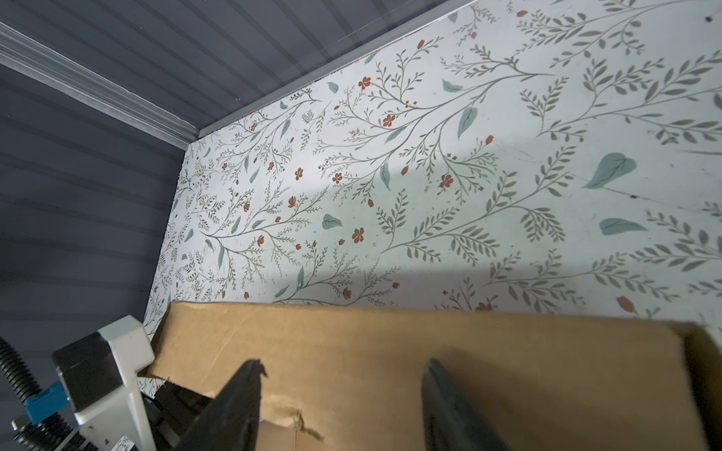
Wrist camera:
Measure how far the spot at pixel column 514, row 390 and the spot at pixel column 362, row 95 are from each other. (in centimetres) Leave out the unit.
35.9
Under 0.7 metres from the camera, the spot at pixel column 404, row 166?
Yes
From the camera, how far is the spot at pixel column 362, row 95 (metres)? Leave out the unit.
0.378
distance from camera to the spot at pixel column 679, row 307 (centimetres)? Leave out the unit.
19.2
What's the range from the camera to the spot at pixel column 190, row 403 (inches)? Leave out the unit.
8.7
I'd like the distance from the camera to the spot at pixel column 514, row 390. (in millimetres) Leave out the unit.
84
